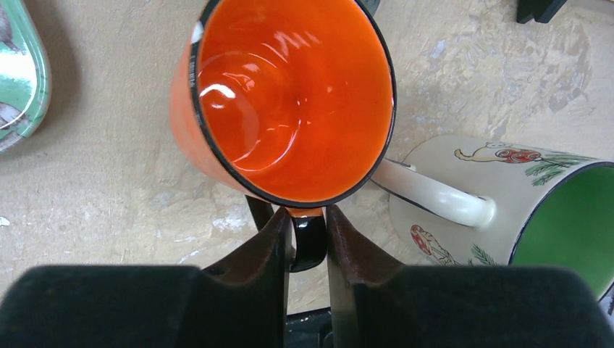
Query: Seen from the camera, which is farther off, the spot at [503, 49] or the spot at [473, 311]?
Result: spot at [503, 49]
Query: What's the range from the camera to the spot at [598, 225]? I need it in mm. Leave out the unit.
Result: 176
Query: For this image, is the spot at [110, 196] less than 80 millimeters away from the camera? Reply YES or NO.
Result: NO
Query: How far back from the lens is the spot at [460, 301]? I need it in mm. Leave out the unit.
Result: 32
Query: I need to know which is nearer the camera, the spot at [154, 143] or the spot at [331, 51].
Result: spot at [331, 51]
